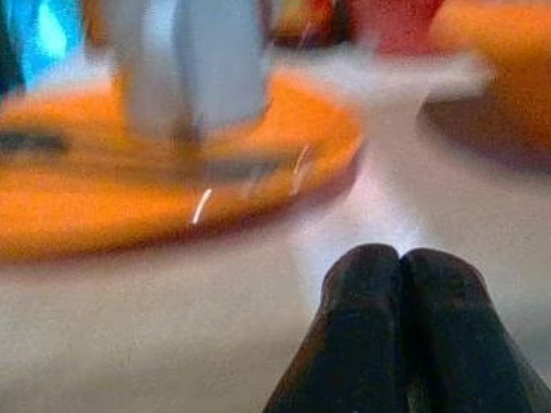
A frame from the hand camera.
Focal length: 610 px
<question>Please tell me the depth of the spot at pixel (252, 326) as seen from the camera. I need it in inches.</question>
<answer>6.5</answer>
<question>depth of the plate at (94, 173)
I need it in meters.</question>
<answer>0.257</answer>
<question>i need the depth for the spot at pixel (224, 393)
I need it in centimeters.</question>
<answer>16.9</answer>
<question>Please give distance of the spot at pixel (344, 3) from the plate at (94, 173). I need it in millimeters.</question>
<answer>315</answer>
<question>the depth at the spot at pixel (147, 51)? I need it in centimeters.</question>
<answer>29.8</answer>
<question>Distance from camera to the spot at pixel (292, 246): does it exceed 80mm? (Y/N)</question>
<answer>Y</answer>
